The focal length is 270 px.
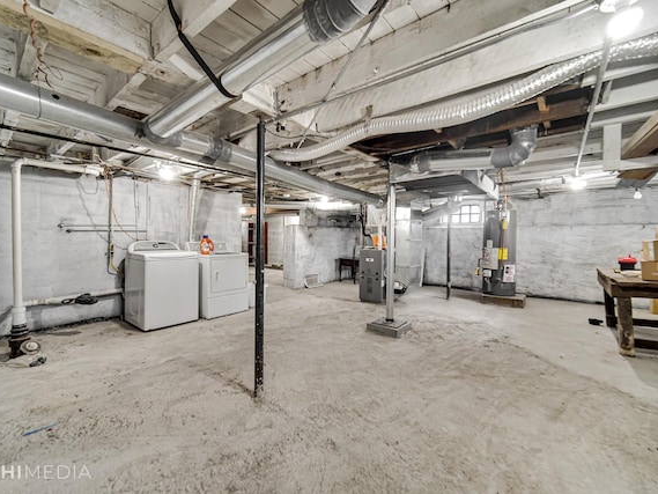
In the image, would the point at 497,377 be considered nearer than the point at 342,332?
Yes

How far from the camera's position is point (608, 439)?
160 cm

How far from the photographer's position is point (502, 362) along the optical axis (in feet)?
8.50

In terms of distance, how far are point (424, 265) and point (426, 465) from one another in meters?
5.89

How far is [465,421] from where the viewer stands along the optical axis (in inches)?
68.8

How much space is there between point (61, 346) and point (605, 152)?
17.6 ft

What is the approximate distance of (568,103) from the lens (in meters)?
1.85

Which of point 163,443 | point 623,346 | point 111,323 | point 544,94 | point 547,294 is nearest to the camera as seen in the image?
point 163,443

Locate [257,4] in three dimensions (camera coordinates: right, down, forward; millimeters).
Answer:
(-336, -1135, 1279)

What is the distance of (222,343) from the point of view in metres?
3.00

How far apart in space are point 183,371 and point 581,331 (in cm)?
460

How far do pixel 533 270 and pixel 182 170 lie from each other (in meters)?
6.68

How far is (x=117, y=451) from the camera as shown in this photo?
1.46 metres

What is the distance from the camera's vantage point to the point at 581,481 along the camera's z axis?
1.32m

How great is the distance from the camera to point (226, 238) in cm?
515

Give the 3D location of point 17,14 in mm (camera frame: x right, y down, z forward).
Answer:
(-1274, -952, 1113)

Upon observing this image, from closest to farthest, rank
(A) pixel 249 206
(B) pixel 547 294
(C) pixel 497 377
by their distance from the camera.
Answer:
(C) pixel 497 377, (B) pixel 547 294, (A) pixel 249 206

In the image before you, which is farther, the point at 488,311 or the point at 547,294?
the point at 547,294

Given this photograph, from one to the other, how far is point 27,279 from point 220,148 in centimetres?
299

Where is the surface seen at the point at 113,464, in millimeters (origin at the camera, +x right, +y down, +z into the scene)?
(-1088, 1097, 1380)

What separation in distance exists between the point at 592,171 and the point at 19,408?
630 centimetres

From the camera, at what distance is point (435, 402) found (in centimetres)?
195
